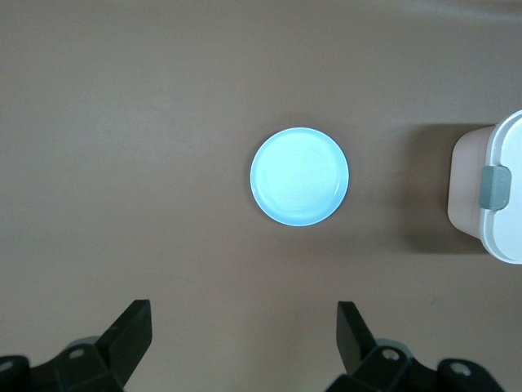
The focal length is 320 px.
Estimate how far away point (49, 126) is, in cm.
59.4
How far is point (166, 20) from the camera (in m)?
0.575
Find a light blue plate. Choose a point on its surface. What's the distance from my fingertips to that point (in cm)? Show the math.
Where the fingertips would meet: pixel (243, 319), depth ≈ 16.4 cm
Light blue plate: pixel (299, 175), depth ≈ 60.8 cm
Ahead = object depth − fingertip depth = 60.8 − 16.4 = 44.4 cm
Right of the fingertips ≈ 8.0 cm
Down from the fingertips ≈ -10.7 cm
Distance = √(ahead² + right² + down²) = √(44.4² + 8.0² + (-10.7)²) = 46.4 cm
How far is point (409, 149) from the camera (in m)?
0.613
